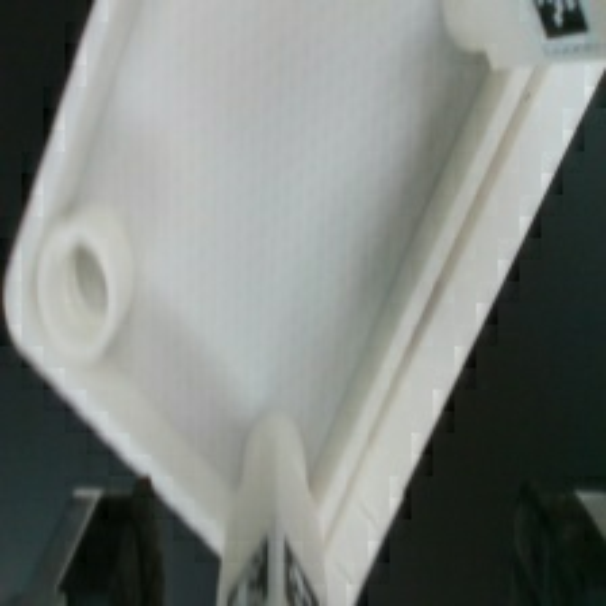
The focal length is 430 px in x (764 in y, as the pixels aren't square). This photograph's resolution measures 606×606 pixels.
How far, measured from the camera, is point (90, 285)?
0.679 feet

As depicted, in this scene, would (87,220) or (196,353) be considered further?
(196,353)

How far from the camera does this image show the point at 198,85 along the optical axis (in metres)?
0.20

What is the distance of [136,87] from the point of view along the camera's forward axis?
196 millimetres

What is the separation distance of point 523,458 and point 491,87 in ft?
0.39

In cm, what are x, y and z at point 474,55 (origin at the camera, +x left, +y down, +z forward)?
(-8.0, -6.5, 20.4)

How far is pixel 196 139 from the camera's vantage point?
0.660ft

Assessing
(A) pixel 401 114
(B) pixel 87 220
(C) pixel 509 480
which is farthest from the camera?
(C) pixel 509 480

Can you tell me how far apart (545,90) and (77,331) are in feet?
0.70

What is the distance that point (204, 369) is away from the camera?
0.22 meters

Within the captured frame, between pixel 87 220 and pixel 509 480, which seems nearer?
pixel 87 220

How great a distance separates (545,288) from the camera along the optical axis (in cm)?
22.5

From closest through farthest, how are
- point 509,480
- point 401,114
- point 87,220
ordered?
point 87,220, point 401,114, point 509,480

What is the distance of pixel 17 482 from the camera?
0.22 metres

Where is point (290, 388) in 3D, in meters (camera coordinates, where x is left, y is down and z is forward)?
(0.009, 0.027, 0.223)

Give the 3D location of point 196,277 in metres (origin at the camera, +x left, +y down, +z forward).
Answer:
(0.055, -0.006, 0.211)

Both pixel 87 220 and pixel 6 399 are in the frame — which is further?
pixel 6 399

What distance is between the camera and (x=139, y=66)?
0.20 metres

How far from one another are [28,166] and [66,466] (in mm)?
87

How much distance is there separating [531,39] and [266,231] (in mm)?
120

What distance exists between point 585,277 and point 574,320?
0.01 m

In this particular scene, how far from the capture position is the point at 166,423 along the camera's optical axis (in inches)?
8.64

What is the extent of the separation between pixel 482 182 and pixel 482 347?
5.9cm
